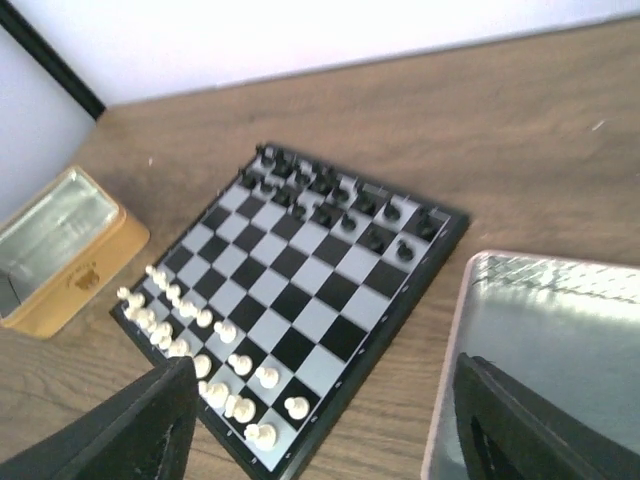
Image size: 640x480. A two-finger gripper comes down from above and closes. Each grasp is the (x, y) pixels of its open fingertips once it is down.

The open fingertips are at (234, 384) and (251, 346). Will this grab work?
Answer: Yes

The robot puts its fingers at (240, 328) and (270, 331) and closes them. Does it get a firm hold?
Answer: No

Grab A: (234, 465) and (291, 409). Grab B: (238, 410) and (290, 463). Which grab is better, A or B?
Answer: A

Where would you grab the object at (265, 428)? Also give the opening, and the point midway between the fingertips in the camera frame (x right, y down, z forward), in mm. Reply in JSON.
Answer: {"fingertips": [[243, 443], [280, 430]], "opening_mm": 32, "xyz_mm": [-43, 152, 299]}

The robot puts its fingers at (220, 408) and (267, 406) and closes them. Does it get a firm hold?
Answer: Yes

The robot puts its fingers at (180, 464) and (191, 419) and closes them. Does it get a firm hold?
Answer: No

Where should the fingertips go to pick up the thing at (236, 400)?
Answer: [[233, 436], [253, 388]]

